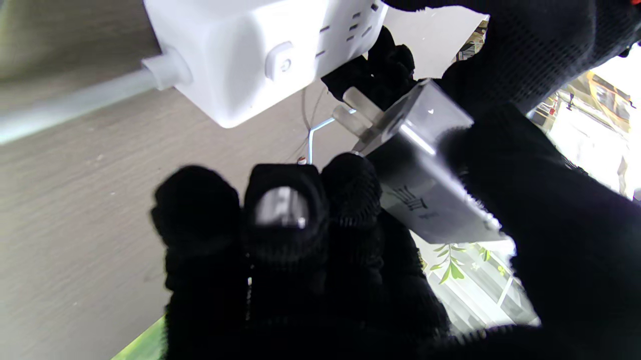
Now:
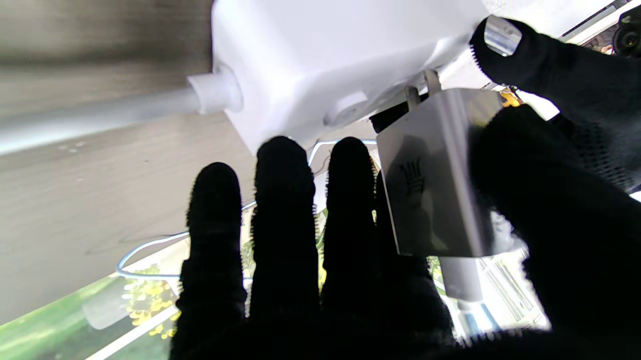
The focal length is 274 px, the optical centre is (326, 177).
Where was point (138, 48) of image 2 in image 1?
[109, 61]
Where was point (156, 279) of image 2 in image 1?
hidden
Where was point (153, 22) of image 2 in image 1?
[111, 37]
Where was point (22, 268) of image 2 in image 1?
[101, 293]
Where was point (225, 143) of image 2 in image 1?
[219, 141]
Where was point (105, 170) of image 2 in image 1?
[130, 182]
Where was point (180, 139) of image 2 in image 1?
[179, 142]
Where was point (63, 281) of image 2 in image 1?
[141, 309]
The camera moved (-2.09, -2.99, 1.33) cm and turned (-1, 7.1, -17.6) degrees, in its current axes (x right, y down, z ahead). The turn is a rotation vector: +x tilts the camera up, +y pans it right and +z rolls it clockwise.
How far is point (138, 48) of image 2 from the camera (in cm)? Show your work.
In image 1: (109, 61)
Lens distortion: small
Corrected for the turn = (109, 61) rotated by (1, -7.1, 17.6) degrees = (99, -31)
Disparity in y = -31 - 48 = -79 px
Pixels from centre = -31 - 177 = -208 px
Depth = (focal length * move down - pixels from centre * move ahead) / disparity = (274 * (-2.99) - (-208) * 1.33) / (-79) = (-819.26 - (-276.64)) / (-79) = -542.62 / (-79) = 6.9 cm
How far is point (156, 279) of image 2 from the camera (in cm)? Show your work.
In image 1: hidden, so can't triangulate
Depth ≈ 38.1 cm
